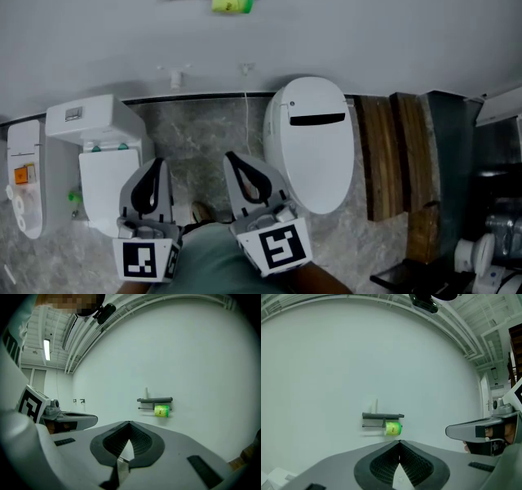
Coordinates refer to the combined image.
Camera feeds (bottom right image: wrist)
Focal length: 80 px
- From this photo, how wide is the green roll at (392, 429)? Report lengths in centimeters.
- I'd say 11.3 cm.
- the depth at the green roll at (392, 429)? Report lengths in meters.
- 0.494 m.
